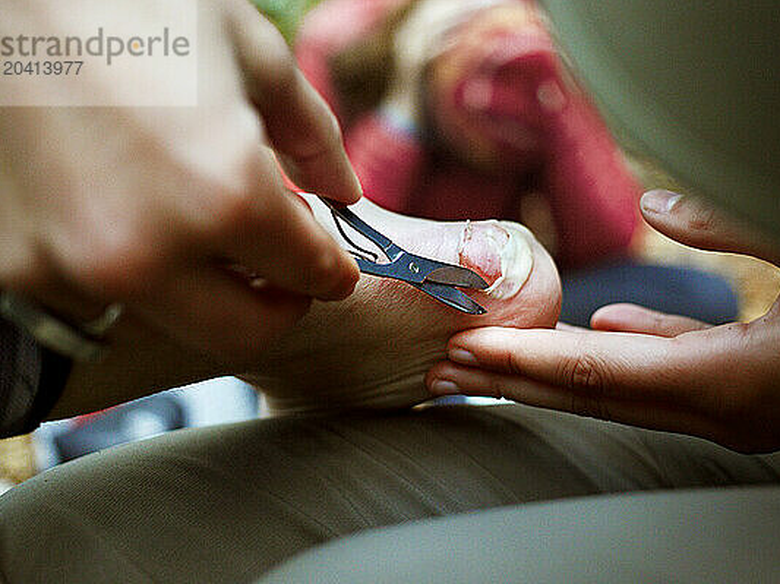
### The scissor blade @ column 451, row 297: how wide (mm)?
6

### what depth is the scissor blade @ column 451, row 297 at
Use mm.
400

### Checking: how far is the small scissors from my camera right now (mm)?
385

